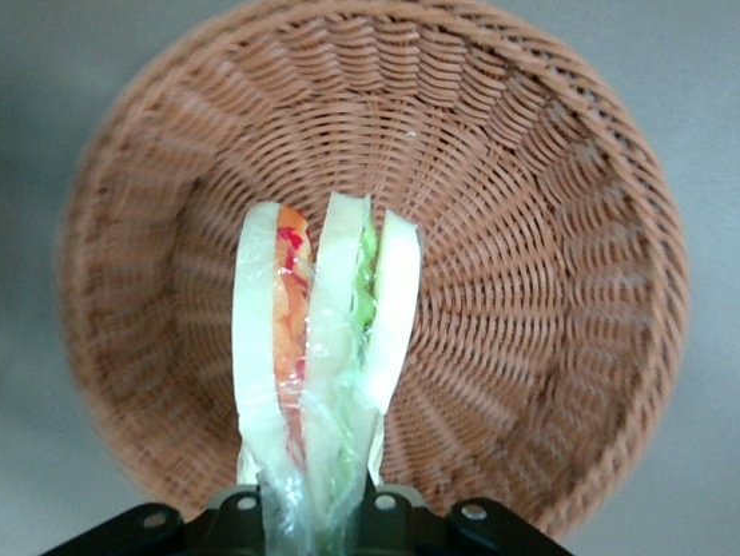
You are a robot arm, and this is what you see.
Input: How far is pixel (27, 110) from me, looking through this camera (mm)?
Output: Looks like 286 millimetres.
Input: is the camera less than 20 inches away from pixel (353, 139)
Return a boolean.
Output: True
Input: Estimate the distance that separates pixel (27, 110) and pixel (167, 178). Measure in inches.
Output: The distance is about 3.9 inches.
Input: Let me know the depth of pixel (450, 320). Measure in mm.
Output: That's 279 millimetres.
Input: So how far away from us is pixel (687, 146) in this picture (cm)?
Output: Estimated at 26.4 centimetres.
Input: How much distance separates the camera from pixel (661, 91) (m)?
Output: Its depth is about 0.260 metres.
